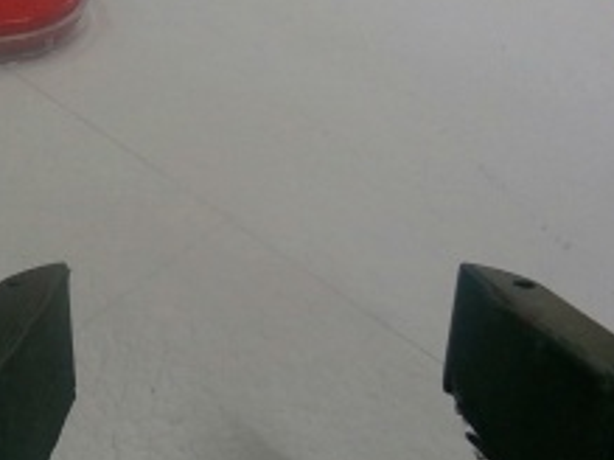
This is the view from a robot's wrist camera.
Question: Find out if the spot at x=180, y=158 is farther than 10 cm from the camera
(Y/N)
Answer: Y

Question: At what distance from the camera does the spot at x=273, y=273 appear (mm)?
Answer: 174 mm

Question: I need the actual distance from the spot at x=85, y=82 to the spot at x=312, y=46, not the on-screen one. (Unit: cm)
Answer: 10.0 cm

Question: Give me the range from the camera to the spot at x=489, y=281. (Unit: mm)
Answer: 94 mm

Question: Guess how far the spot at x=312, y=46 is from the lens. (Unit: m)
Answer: 0.272 m

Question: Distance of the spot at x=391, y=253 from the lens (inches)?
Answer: 7.5 in

